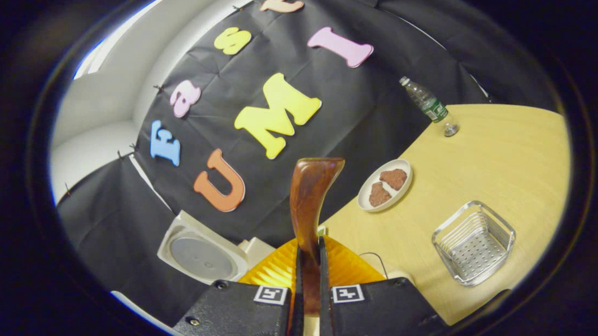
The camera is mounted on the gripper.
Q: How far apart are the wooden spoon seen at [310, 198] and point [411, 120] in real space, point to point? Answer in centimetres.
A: 73.8 cm
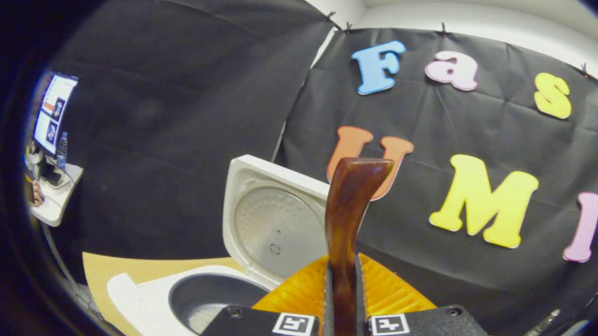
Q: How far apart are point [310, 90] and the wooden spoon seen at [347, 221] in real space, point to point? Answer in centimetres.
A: 94.4 cm
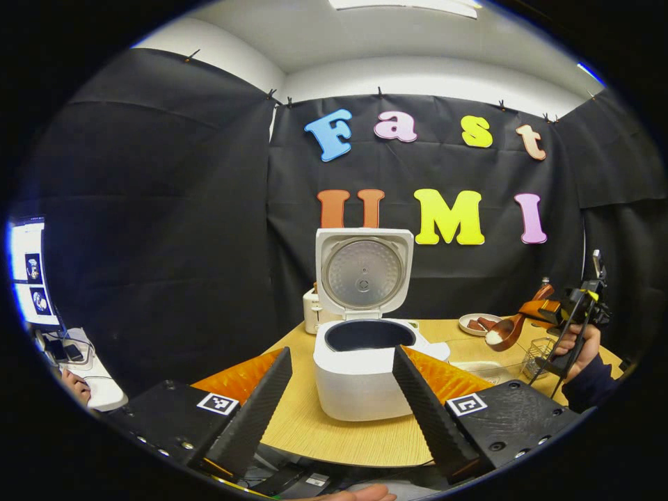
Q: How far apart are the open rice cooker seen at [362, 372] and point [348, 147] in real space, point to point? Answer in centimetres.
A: 109.6 cm
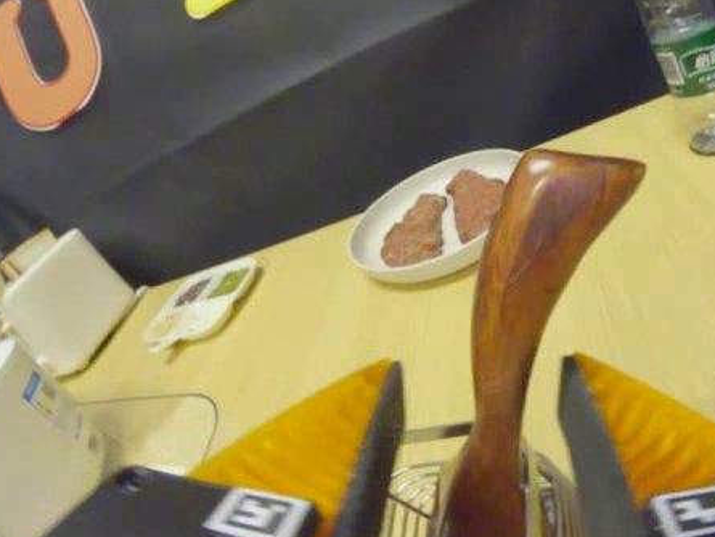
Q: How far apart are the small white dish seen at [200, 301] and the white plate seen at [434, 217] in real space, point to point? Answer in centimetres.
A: 33.1 cm
